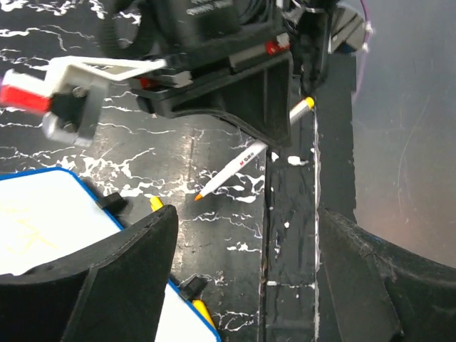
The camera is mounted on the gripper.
Operator: How far are the gripper fingertips from the marker @ <258, 147>?
Options: 11.2 cm | 77.1 cm | 40.6 cm | 21.4 cm
Robot: 11.2 cm
Operator: To center the gripper on the whiteboard @ <29, 214>, go left or right?
Options: left | right
Robot: left
Operator: How much more must the gripper move forward for its fingers to be level with the whiteboard @ <29, 214>?
Options: 8.6 cm | 16.7 cm | 4.5 cm
Robot: 8.6 cm
